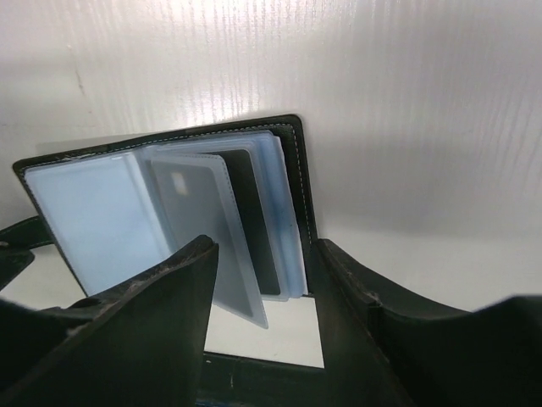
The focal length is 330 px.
Question: How far does the point at x=98, y=83 lie from the point of view of this shot? Tell me briefly.
Answer: Depth: 16.5cm.

Question: Is the point at x=337, y=233 at a shallower depth than the point at x=77, y=240?
Answer: Yes.

Question: Which has more distance from the camera: the point at x=212, y=370 or the point at x=533, y=283? Tell me briefly.
Answer: Probably the point at x=212, y=370.

Question: Does the point at x=517, y=222 lie beyond 11cm of the camera?
Answer: Yes.

Question: The point at x=445, y=92 is how far from the camera? Tell me briefly.
Answer: The camera is 13.7cm from the point at x=445, y=92.

